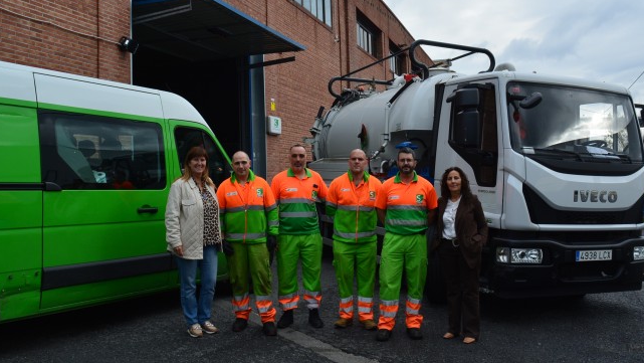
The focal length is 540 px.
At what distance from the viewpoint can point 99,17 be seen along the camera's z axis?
8227mm

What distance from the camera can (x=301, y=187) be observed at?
506 cm

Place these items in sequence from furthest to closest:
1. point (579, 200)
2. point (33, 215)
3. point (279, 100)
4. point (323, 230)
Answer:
point (279, 100) > point (323, 230) > point (579, 200) > point (33, 215)

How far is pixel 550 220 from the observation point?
5.07 meters

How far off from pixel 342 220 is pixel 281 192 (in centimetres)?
62

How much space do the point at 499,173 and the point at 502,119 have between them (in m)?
0.53

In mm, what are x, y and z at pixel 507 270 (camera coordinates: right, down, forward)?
(1712, 823, 5010)

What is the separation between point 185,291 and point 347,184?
5.75 feet

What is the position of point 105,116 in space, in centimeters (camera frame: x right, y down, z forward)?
(-199, -60, 499)

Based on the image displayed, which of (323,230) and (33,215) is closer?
(33,215)

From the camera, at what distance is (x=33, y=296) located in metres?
4.38

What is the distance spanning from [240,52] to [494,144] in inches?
305

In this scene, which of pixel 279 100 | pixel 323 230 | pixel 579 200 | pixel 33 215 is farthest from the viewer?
pixel 279 100

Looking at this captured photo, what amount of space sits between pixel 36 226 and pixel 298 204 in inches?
85.6

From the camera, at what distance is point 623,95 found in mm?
5852

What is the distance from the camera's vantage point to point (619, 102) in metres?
5.78

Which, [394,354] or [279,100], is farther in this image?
[279,100]

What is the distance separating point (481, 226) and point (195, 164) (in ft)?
8.48

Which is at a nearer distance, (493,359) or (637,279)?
(493,359)

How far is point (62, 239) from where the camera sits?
4537mm

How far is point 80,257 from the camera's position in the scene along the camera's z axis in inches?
184

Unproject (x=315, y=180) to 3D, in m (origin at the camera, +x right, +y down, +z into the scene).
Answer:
(-0.06, -0.01, 5.19)

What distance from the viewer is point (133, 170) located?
5169 millimetres
